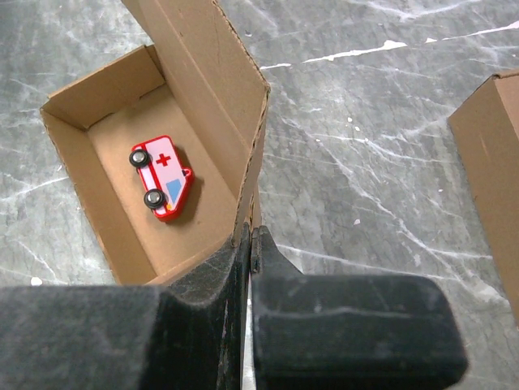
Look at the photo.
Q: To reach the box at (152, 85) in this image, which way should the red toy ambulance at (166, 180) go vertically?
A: Up.
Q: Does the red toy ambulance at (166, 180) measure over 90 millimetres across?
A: No.
